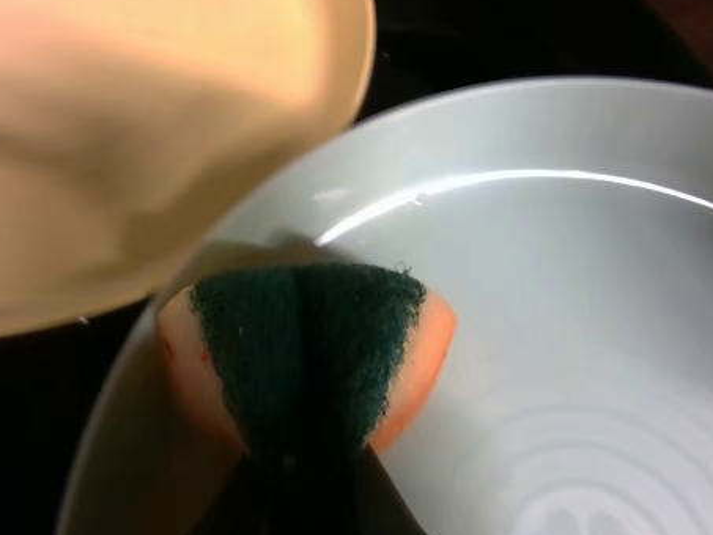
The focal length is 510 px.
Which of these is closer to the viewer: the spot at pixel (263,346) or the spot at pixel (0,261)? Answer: the spot at pixel (263,346)
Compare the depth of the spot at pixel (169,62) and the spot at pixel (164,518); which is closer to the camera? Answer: the spot at pixel (164,518)
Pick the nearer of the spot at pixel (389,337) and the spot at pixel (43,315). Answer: the spot at pixel (389,337)
